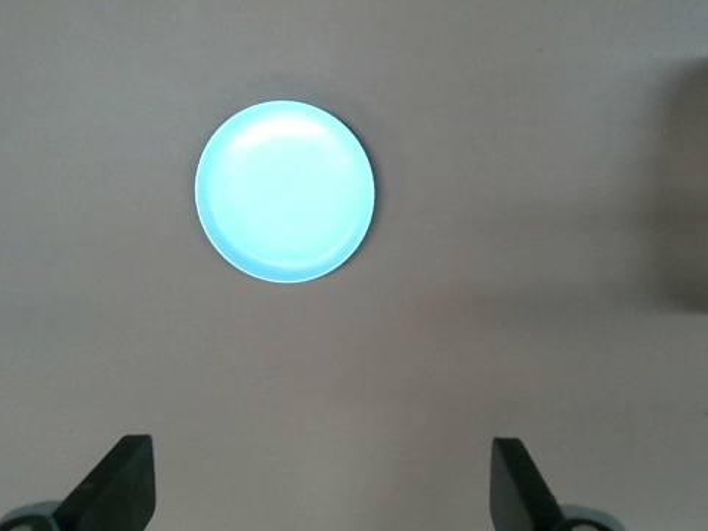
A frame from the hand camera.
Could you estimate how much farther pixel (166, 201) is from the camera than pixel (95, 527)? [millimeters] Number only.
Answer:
493
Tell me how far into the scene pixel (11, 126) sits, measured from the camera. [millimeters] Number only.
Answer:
610
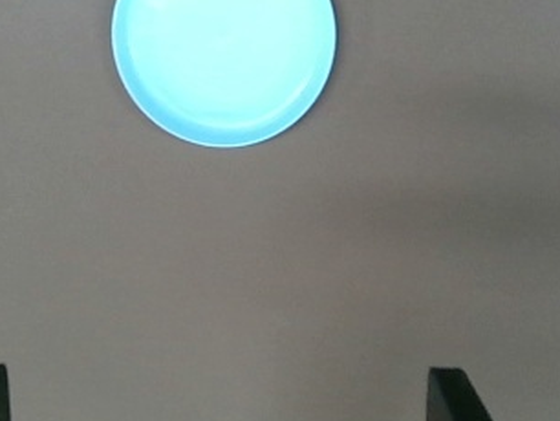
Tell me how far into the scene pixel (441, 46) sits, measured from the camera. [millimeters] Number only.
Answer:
587
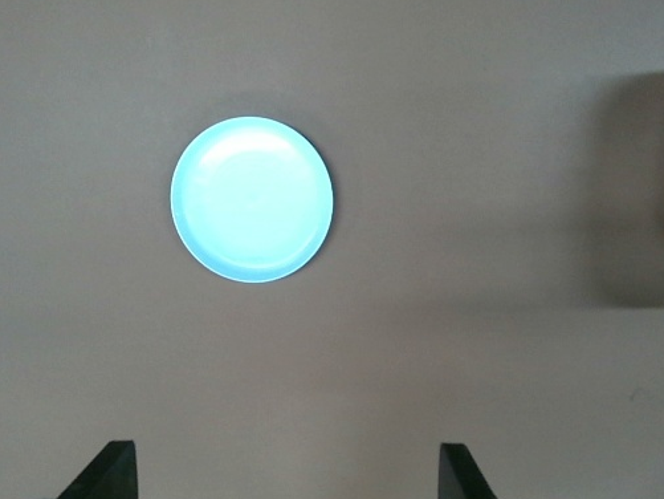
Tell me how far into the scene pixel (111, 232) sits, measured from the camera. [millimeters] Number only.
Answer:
613
